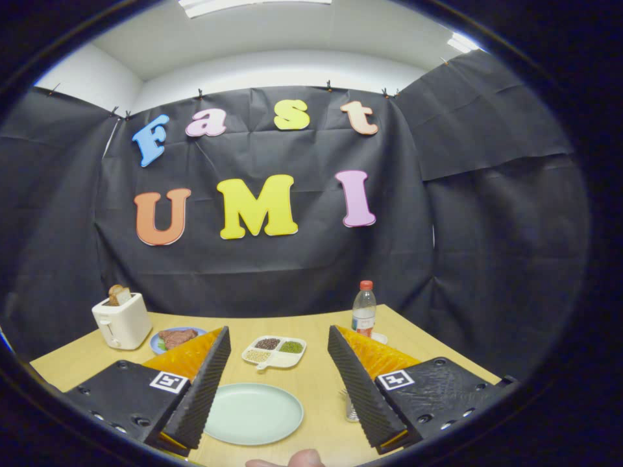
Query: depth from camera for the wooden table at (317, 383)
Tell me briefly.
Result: Approximately 0.344 meters.
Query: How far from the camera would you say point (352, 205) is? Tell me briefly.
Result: Around 0.985 meters.
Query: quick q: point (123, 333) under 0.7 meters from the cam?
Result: yes
